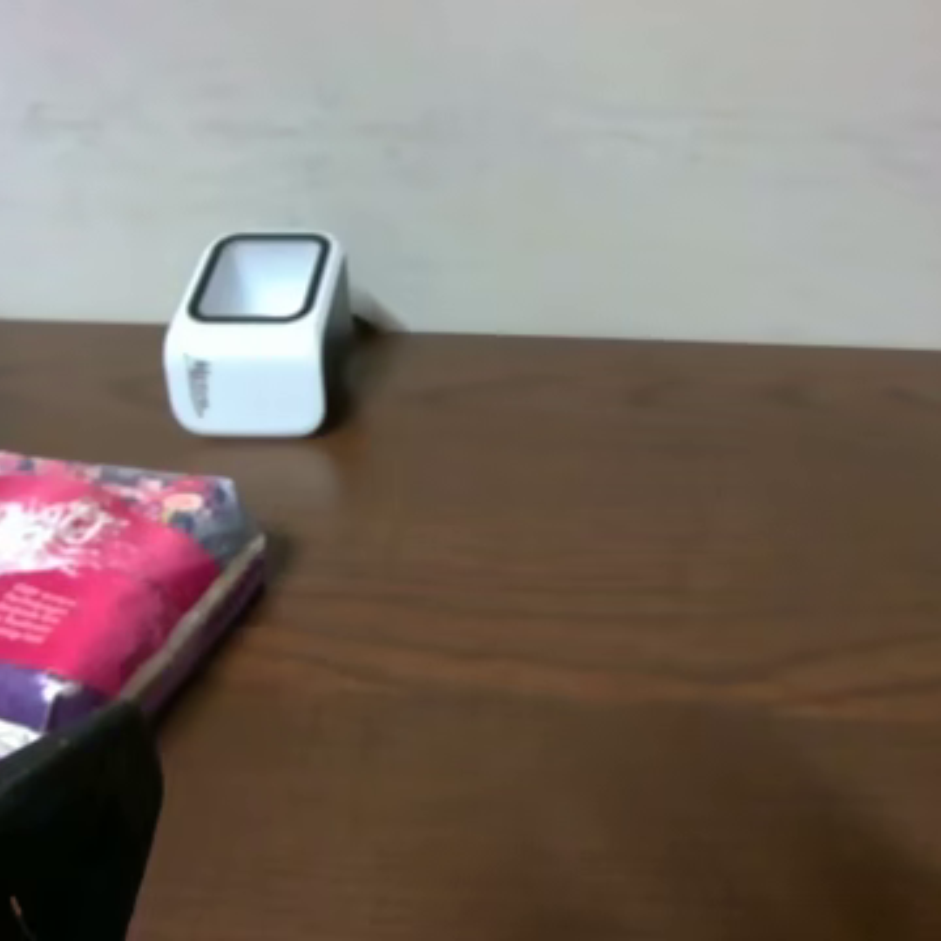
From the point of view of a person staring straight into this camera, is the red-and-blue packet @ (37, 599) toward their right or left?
right
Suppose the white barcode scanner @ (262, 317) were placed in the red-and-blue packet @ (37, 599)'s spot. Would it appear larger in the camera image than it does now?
yes
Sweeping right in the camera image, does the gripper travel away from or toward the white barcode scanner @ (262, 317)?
away from
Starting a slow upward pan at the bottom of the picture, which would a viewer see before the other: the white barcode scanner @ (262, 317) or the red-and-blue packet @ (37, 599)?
the red-and-blue packet
